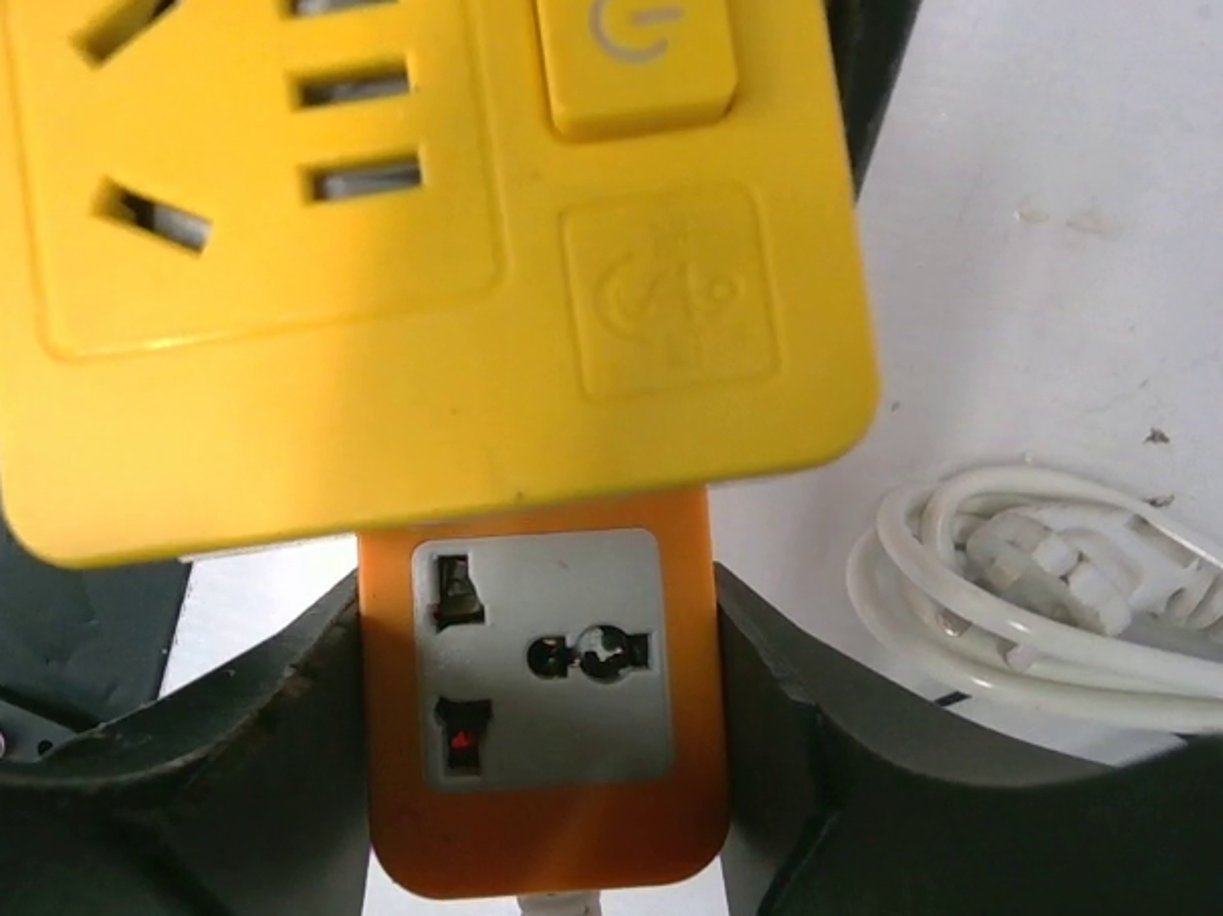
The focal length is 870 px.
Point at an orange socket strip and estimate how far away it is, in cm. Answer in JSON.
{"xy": [574, 836], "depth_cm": 11.6}
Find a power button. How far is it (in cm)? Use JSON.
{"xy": [638, 53], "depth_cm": 6.8}
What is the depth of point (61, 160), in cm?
7.0
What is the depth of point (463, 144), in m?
0.070
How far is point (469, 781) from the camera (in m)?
0.116
